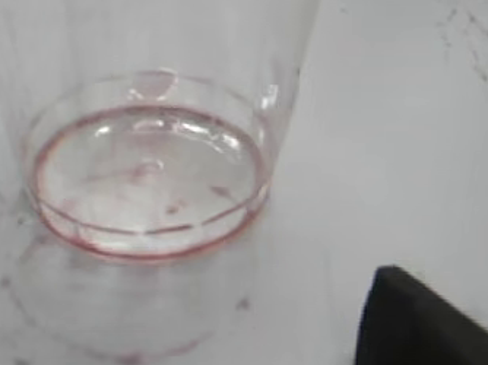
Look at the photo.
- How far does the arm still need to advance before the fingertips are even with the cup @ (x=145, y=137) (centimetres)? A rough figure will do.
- It's 5 centimetres.
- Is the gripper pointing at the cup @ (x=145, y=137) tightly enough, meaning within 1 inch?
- Yes
